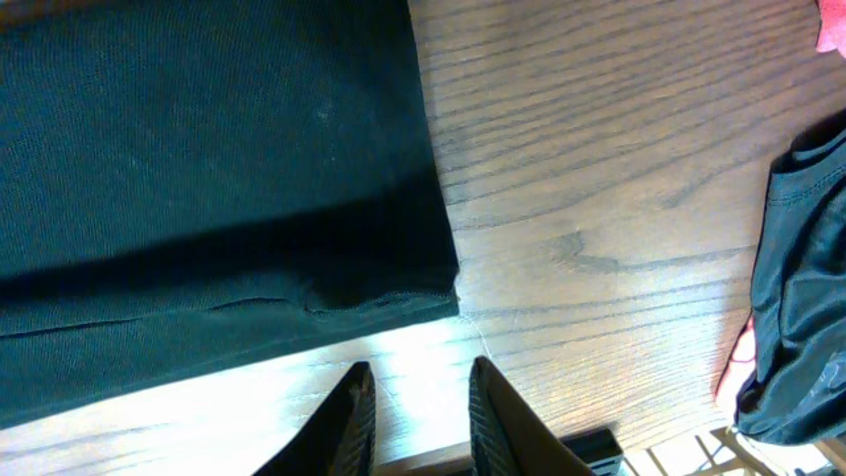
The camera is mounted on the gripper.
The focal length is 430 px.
[INFO] the fabric at (x=228, y=237) offset from the jaw tips along pointing direction: 7 cm
[INFO] hand lateral shift for the fabric at (x=228, y=237): left: 7 cm
